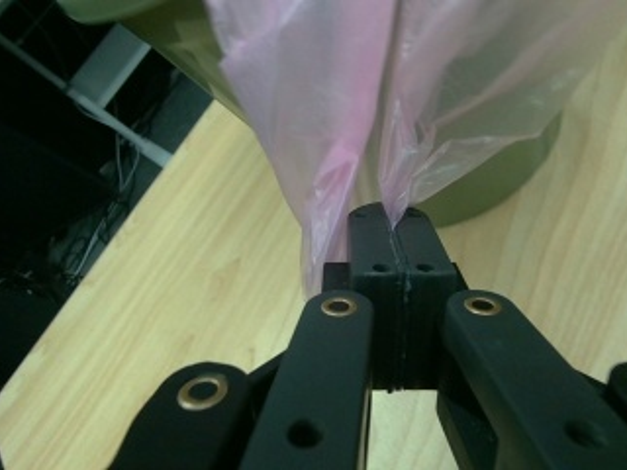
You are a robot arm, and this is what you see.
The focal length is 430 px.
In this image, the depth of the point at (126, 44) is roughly 1.784 meters.
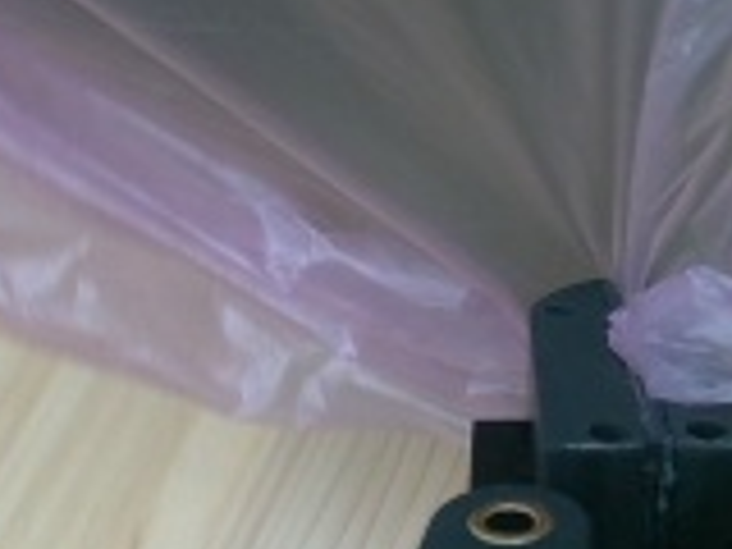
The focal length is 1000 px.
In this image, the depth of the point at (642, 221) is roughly 0.122 meters.
